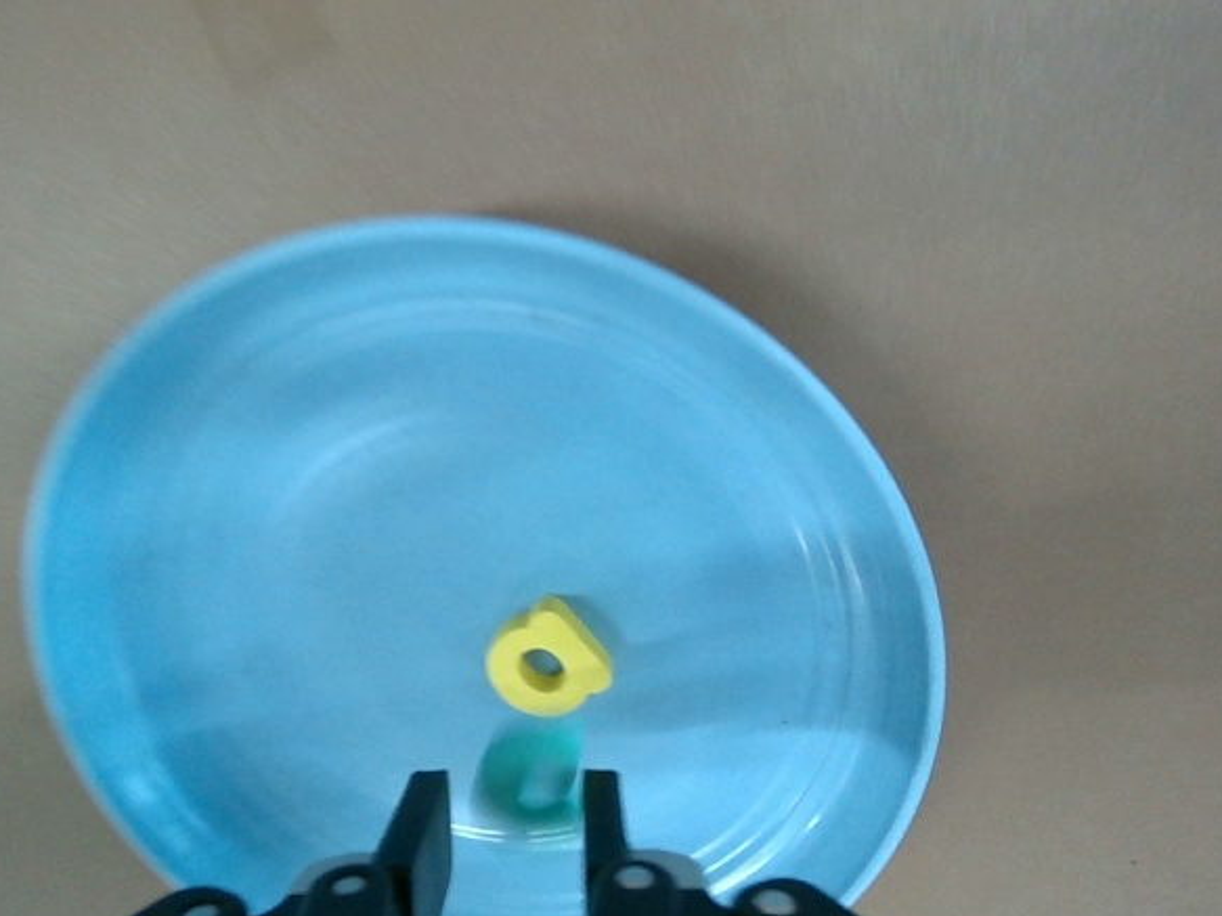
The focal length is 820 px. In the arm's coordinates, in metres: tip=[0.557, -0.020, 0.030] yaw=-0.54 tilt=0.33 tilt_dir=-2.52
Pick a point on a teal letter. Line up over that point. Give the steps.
Teal letter: pixel (529, 774)
Going straight down, the gripper lands at: (542, 713)
Gap right in the picture: about -0.004 m
Gap up in the picture: about -0.019 m
Picture right, in the arm's axes = (cos(yaw), sin(yaw)) = (cos(-0.54), sin(-0.54)) = (0.858, -0.514)
Picture up, in the arm's axes = (-sin(yaw), cos(yaw)) = (0.514, 0.858)
Move = gap right * picture right + gap up * picture up = -0.004 * (0.858, -0.514) + (-0.019) * (0.514, 0.858) = (-0.013, -0.014) m
Goal = tip + move = (0.557, -0.020) + (-0.013, -0.014) = (0.544, -0.034) m
Length of the move = sqrt((-0.013)^2 + (-0.014)^2) = 0.019 m
Already lined up (within 0.02 m)? 0.019 < 0.02, so yes
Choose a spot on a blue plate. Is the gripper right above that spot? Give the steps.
Blue plate: pixel (206, 527)
Going straight down, the gripper lands at: (542, 713)
Gap right in the picture: about -0.076 m
Gap up in the picture: about 0.048 m
Picture right, in the arm's axes = (cos(yaw), sin(yaw)) = (cos(-0.54), sin(-0.54)) = (0.858, -0.514)
Picture up, in the arm's axes = (-sin(yaw), cos(yaw)) = (0.514, 0.858)
Move = gap right * picture right + gap up * picture up = -0.076 * (0.858, -0.514) + 0.048 * (0.514, 0.858) = (-0.041, 0.080) m
Goal = tip + move = (0.557, -0.020) + (-0.041, 0.080) = (0.516, 0.060) m
Length of the move = sqrt((-0.041)^2 + 0.080^2) = 0.090 m
Lined up (within 0.02 m)? 0.090 >= 0.02, so no
